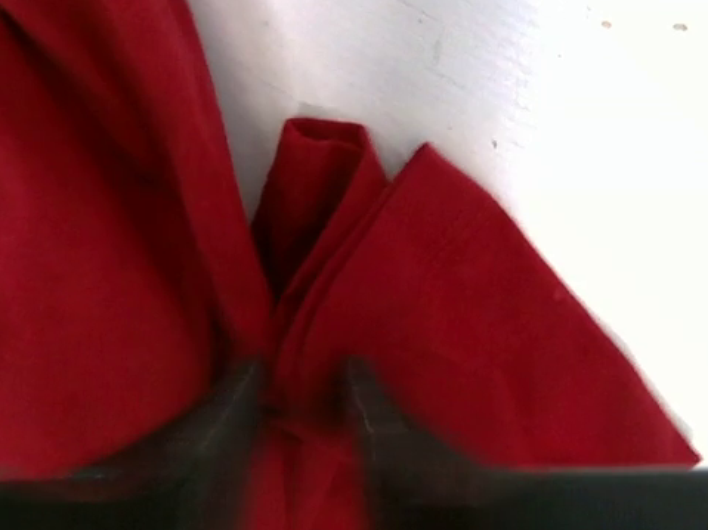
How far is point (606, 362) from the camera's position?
6.26 inches

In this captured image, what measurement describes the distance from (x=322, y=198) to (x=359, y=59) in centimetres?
3.6

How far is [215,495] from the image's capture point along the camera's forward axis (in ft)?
0.271

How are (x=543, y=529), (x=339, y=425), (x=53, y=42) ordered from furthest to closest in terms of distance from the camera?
(x=339, y=425)
(x=53, y=42)
(x=543, y=529)

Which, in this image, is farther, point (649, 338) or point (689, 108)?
point (649, 338)

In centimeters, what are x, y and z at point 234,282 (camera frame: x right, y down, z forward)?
(-3.0, 0.4, 14.2)

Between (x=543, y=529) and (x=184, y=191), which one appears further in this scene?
(x=184, y=191)

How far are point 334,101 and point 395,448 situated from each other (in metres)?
0.097

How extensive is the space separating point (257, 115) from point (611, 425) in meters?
0.130

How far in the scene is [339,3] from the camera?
0.143 m

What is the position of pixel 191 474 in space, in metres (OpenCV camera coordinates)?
(-0.021, 0.027, 0.071)

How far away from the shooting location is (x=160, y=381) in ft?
0.463

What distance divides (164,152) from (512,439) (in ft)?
0.401

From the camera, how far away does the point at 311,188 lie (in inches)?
6.05

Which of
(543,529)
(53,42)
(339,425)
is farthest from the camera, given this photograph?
(339,425)

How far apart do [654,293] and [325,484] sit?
0.343 feet

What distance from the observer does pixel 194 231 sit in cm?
14.1

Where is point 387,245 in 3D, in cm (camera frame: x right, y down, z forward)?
(0.9, -0.5, 15.0)

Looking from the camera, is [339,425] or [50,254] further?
[339,425]

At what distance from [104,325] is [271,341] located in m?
0.041

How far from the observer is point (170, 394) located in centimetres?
14.2

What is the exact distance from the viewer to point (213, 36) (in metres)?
0.152

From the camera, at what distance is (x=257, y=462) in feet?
0.480
